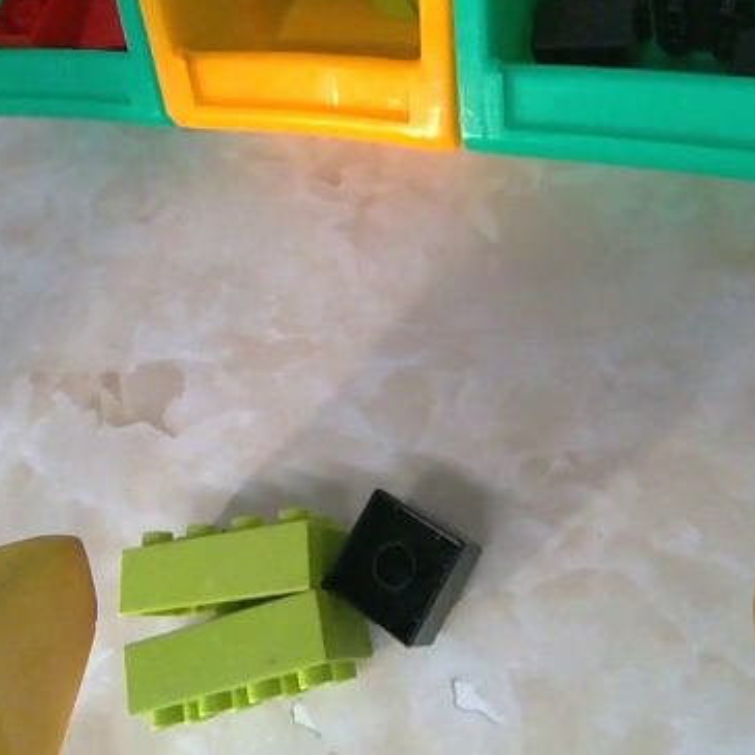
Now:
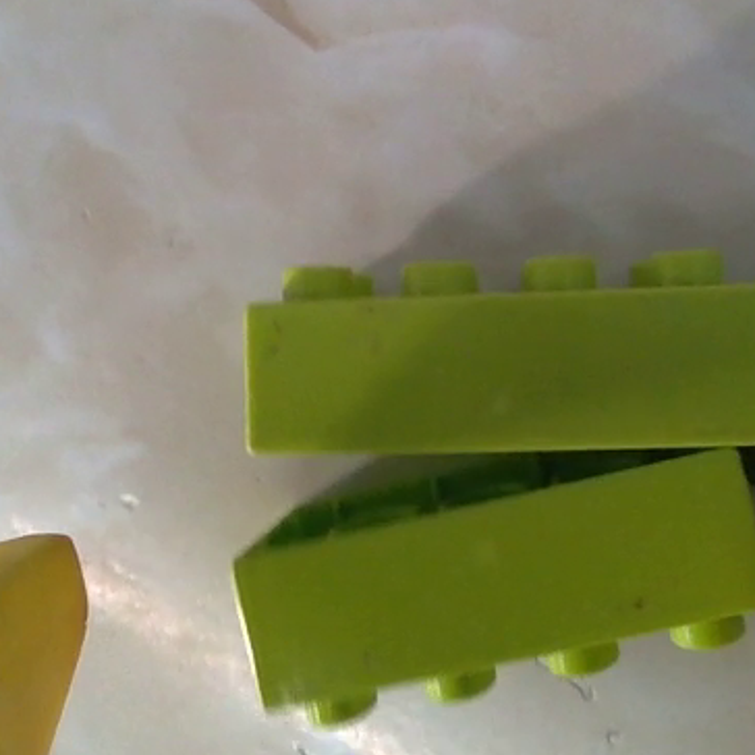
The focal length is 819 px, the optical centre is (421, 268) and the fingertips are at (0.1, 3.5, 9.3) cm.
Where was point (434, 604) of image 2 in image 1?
[193, 664]
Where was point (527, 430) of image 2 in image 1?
[220, 592]
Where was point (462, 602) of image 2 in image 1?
[204, 663]
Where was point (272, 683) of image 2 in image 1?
[134, 704]
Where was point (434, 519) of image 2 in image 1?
[199, 627]
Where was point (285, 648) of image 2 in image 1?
[139, 685]
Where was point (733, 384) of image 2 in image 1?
[294, 557]
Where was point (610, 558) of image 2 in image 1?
[260, 640]
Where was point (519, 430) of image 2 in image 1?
[217, 593]
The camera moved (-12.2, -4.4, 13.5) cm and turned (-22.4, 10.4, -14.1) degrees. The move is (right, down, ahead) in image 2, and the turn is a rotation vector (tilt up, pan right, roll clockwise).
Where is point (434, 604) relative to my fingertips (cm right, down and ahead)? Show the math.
Match in image 1: (193, 664)
Lens distortion: small
Corrected for the turn = (193, 664) rotated by (22.4, -10.4, 14.1) degrees = (0, 252)
Parallax in x = 0 − 434 = -434 px
Pixels from centre = 0 − 421 = -421 px
Depth = (focal length × move right − pixels from centre × move ahead) ÷ parallax = (819 × (-12.2) − (-421) × 13.5) ÷ (-434) = (-9991.8 − (-5683.5)) ÷ (-434) = -4308.3 ÷ (-434) = 9.9 cm
Right of the camera = (x − centre x) × depth ÷ focal length = (434 − 421) × 9.9 ÷ 819 = 0.2 cm
Down from the camera = (y − centre y) × depth ÷ focal length = (604 − 268) × 9.9 ÷ 819 = 4.1 cm
From the fingertips = (right, down, depth) − fingertips = (0.2, 4.1, 9.9) − (0.1, 3.5, 9.3) = (0.1, 0.6, 0.6) cm
Between the fingers? yes
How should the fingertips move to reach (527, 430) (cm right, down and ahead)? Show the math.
Match in image 1: (220, 592)
Lens distortion: small
Corrected for the turn = (220, 592) rotated by (22.4, -10.4, 14.1) degrees = (35, 192)
Parallax in x = 35 − 527 = -492 px
Pixels from centre = 35 − 421 = -386 px
Depth = (focal length × move right − pixels from centre × move ahead) ÷ parallax = (819 × (-12.2) − (-386) × 13.5) ÷ (-492) = (-9991.8 − (-5211)) ÷ (-492) = -4780.8 ÷ (-492) = 9.7 cm
Right of the camera = (x − centre x) × depth ÷ focal length = (527 − 421) × 9.7 ÷ 819 = 1.3 cm
Down from the camera = (y − centre y) × depth ÷ focal length = (430 − 268) × 9.7 ÷ 819 = 1.9 cm
From the fingertips = (right, down, depth) − fingertips = (1.3, 1.9, 9.7) − (0.1, 3.5, 9.3) = (1.2, -1.6, 0.4) cm
Between the fingers? maybe
